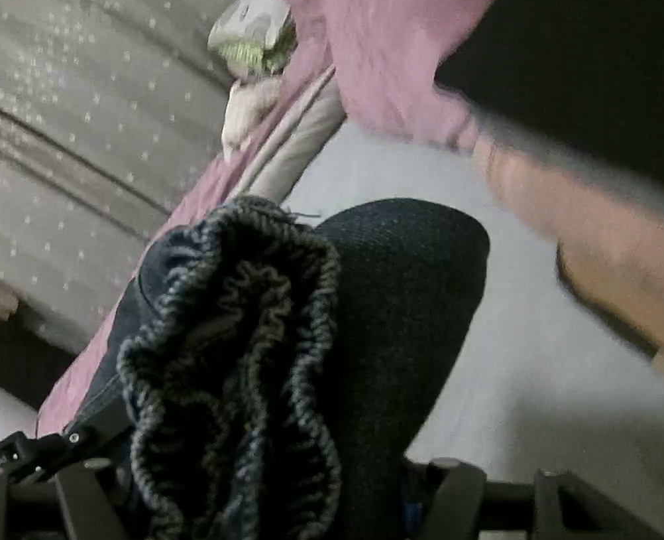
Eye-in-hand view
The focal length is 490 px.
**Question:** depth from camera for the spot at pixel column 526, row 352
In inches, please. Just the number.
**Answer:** 16.6

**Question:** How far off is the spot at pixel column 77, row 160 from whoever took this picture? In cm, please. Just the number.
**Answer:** 223.3

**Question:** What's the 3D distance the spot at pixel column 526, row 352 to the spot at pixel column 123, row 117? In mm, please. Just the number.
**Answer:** 2329

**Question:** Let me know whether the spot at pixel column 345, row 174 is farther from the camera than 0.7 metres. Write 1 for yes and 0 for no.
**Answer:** 1

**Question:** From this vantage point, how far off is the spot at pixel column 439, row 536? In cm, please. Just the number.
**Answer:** 6.5

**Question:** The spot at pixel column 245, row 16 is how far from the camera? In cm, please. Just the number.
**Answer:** 180.3

